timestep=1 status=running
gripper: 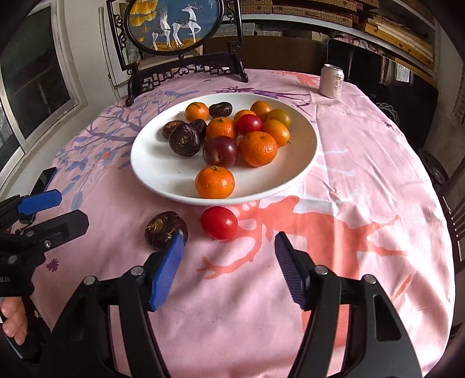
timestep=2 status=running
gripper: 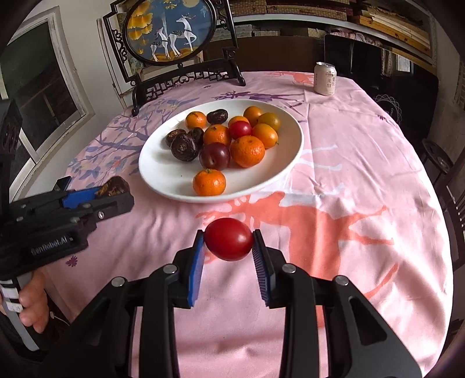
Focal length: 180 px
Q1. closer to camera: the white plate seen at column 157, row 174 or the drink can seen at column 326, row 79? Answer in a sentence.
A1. Weighing the white plate seen at column 157, row 174 against the drink can seen at column 326, row 79 for camera distance, the nearer is the white plate.

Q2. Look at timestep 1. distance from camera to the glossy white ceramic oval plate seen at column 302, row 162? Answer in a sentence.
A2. Relative to the camera, the glossy white ceramic oval plate seen at column 302, row 162 sits at a depth of 18.5 centimetres.

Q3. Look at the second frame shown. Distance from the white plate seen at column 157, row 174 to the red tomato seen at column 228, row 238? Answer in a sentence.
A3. The segment joining the red tomato seen at column 228, row 238 and the white plate seen at column 157, row 174 has a length of 18.5 centimetres.

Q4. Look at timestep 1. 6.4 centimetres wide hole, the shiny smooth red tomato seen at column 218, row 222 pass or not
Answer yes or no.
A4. Yes

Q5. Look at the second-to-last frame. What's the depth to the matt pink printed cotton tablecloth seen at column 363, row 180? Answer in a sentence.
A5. The distance from the camera to the matt pink printed cotton tablecloth seen at column 363, row 180 is 18.9 centimetres.

